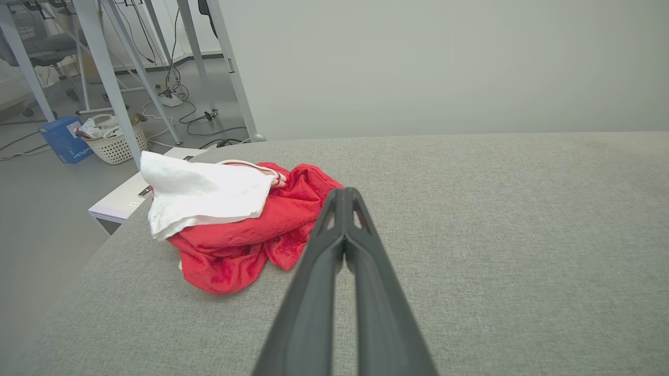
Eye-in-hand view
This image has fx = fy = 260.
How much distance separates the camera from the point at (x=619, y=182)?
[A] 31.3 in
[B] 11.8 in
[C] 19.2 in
B
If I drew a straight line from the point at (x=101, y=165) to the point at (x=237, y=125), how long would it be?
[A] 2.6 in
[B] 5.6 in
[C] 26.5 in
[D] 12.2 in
C
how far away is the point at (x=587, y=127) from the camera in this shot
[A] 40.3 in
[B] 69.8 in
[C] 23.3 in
C
